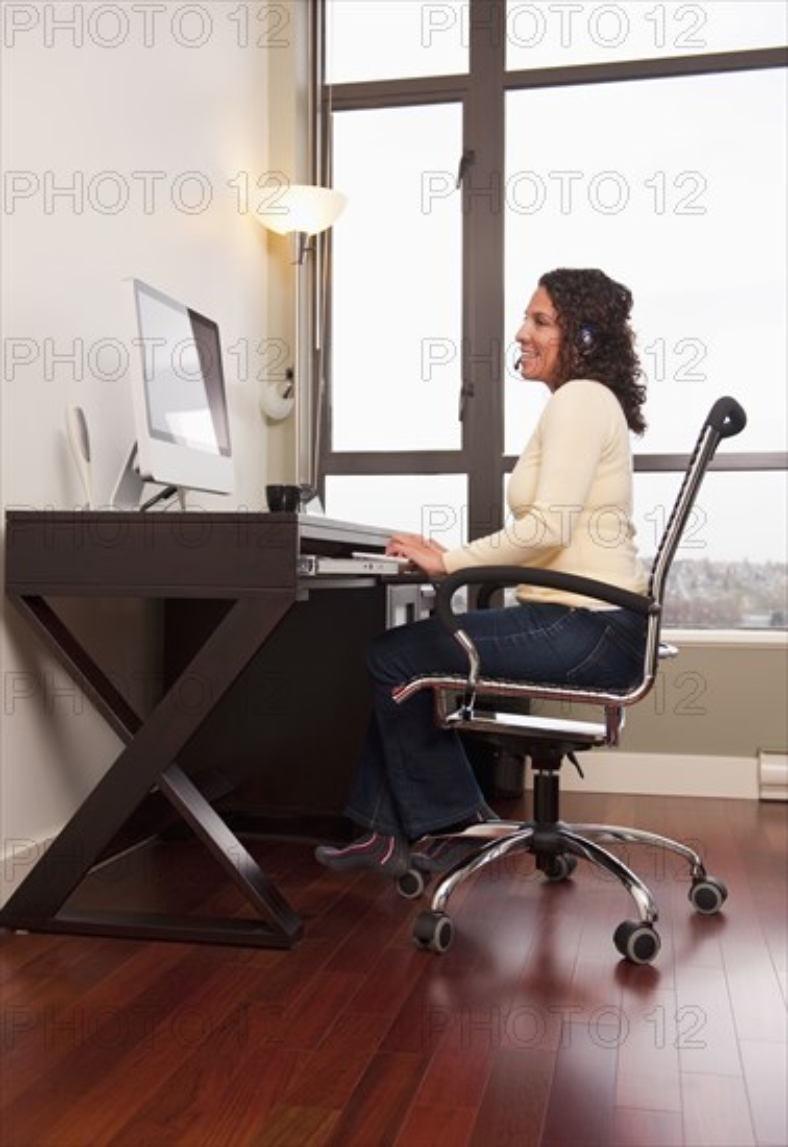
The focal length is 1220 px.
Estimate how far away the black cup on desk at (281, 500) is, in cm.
266.2
